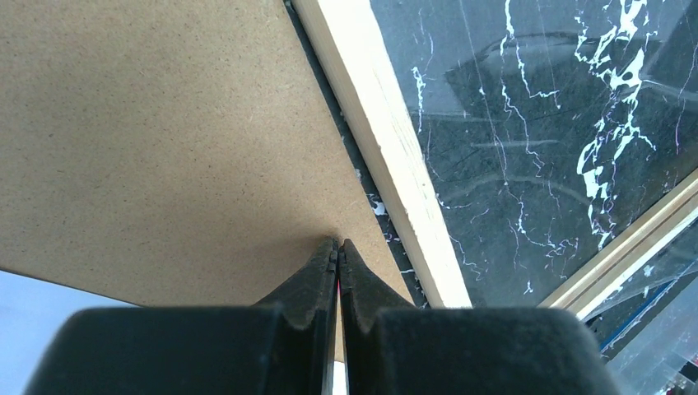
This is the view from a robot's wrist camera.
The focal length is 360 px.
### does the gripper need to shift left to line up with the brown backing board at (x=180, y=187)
yes

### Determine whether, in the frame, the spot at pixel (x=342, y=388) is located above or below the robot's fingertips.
below

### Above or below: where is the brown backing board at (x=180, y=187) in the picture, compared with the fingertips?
above

